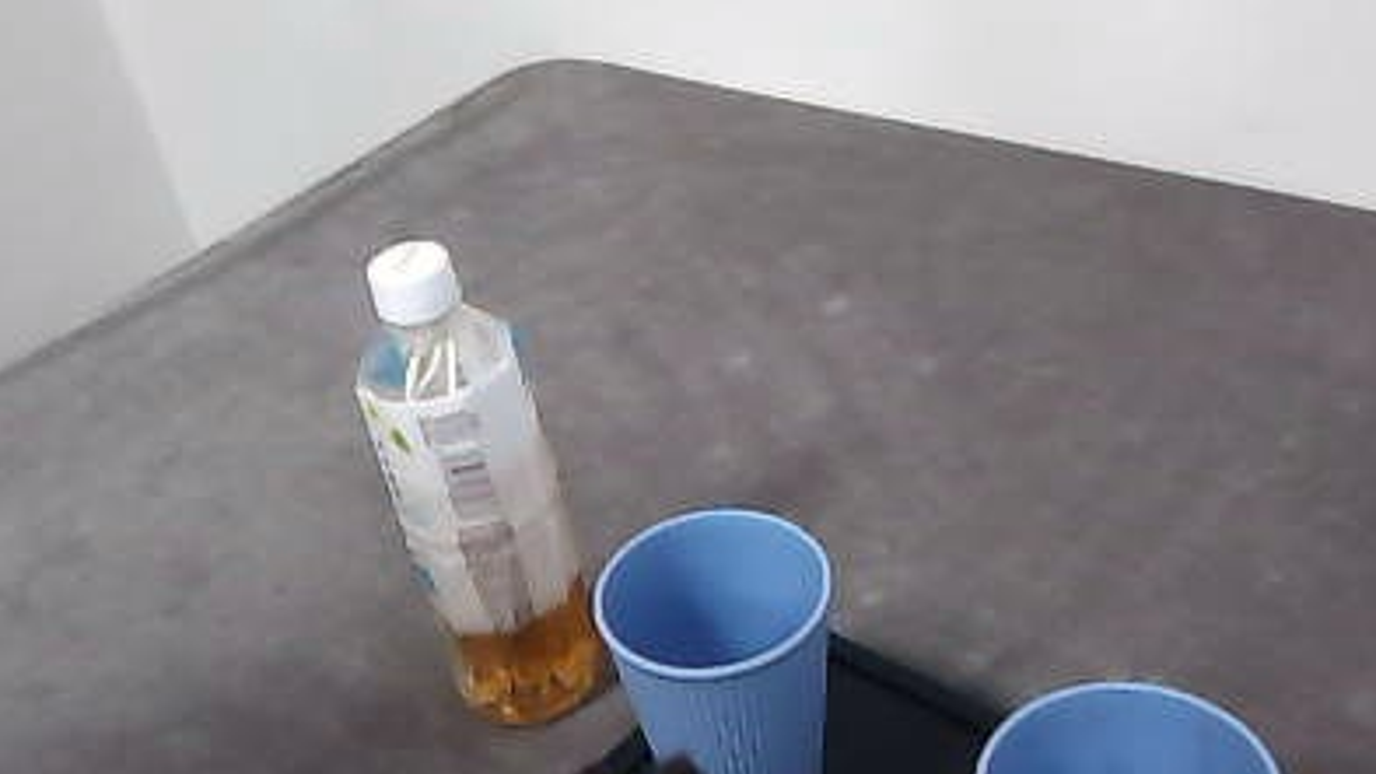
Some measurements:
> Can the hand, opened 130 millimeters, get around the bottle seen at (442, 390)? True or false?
true
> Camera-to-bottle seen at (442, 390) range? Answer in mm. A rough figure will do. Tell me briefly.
Approximately 577 millimeters.
